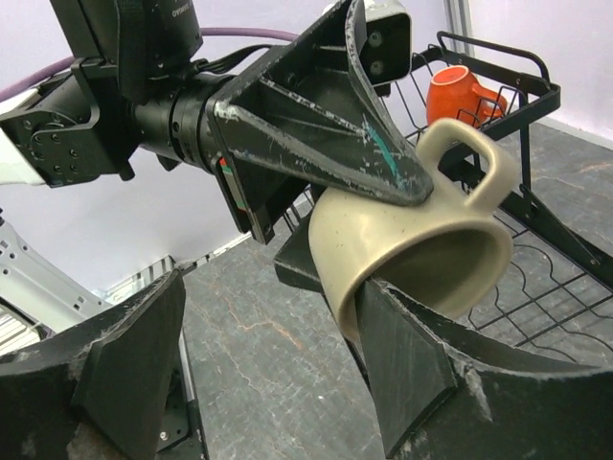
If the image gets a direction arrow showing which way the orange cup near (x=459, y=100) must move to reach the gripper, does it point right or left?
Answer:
left
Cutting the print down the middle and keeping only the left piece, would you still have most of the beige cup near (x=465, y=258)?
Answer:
no
